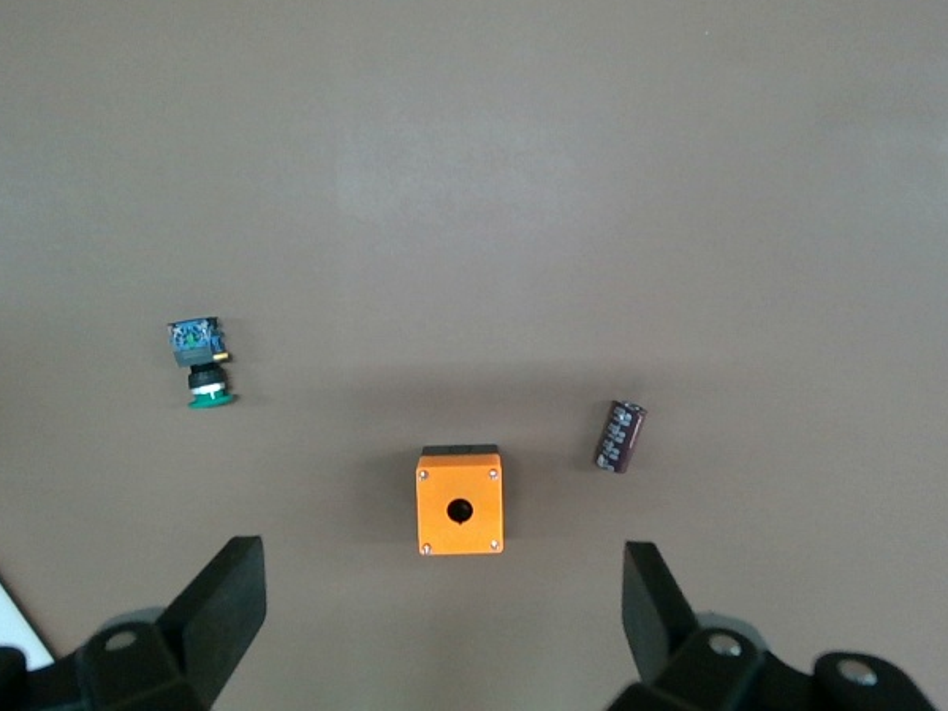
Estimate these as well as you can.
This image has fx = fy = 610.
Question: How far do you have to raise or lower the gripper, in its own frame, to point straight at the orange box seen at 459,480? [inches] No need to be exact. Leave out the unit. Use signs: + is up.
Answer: -4

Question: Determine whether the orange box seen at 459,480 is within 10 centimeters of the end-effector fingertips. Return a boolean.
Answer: false

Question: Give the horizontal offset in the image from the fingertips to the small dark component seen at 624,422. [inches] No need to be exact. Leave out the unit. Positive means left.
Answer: -5

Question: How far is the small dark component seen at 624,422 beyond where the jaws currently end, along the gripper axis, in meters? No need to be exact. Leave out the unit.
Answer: 0.38

